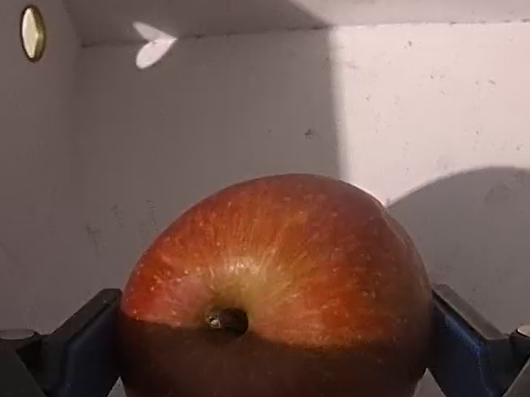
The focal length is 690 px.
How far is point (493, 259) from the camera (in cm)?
20.4
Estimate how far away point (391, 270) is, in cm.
11.7
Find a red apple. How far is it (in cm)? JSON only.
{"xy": [277, 316], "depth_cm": 11.1}
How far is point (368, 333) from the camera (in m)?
0.11
